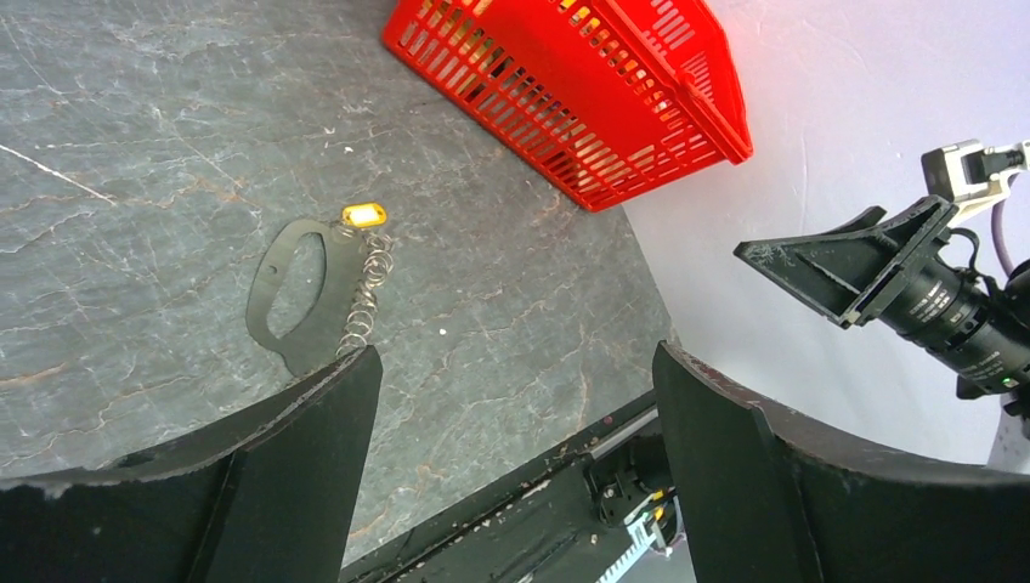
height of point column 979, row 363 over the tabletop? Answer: approximately 364 mm
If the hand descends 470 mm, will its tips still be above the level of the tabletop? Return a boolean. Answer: false
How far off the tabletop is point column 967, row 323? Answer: approximately 368 mm
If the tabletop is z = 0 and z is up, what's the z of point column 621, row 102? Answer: approximately 167 mm
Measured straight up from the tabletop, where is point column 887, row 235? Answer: approximately 354 mm
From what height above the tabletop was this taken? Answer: approximately 395 mm
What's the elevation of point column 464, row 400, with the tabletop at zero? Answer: approximately 0 mm
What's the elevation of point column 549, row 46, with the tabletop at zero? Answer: approximately 153 mm
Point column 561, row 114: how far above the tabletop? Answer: approximately 99 mm
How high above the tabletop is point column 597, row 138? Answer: approximately 108 mm
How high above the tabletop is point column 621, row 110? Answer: approximately 159 mm
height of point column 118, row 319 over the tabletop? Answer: approximately 0 mm
